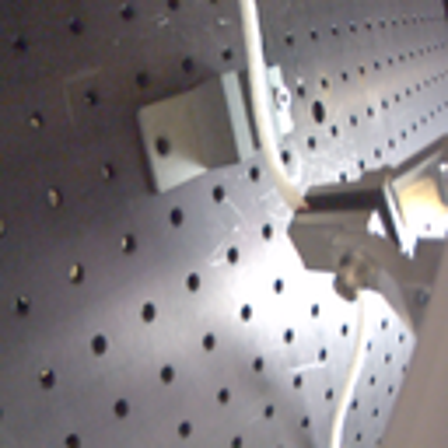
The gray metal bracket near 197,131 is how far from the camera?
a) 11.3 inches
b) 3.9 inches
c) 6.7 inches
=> c
